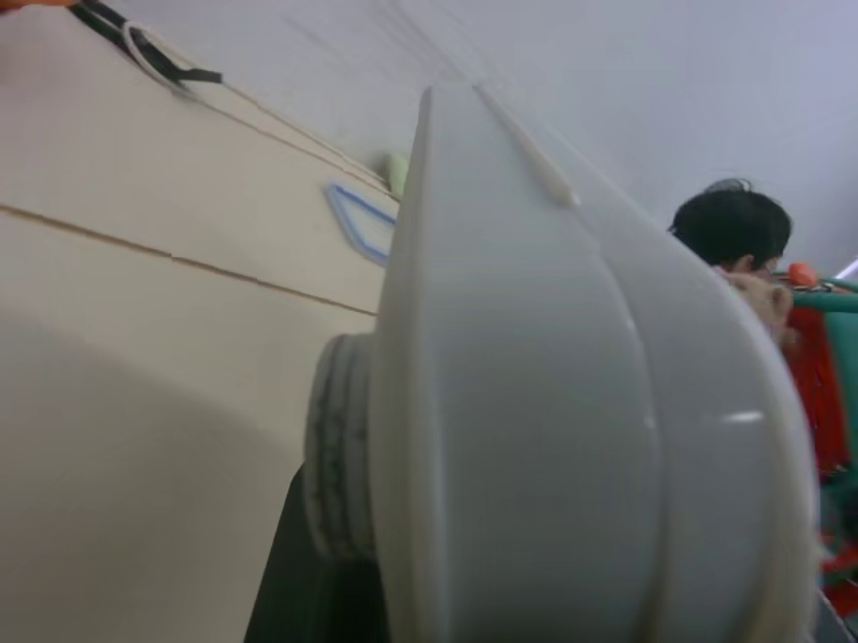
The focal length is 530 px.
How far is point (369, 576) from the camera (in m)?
0.06
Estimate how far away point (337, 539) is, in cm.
5.8
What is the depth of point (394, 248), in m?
0.07
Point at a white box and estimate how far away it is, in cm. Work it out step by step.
Position in the image: (563, 401)
Opposite edges: (372, 364), (783, 364)
Size in the image = 783 - 372 = 411 px
Real size: about 4.4 cm
Distance = focal length * real size / size in the image = 530 * 4.4 / 411 = 5.7 cm
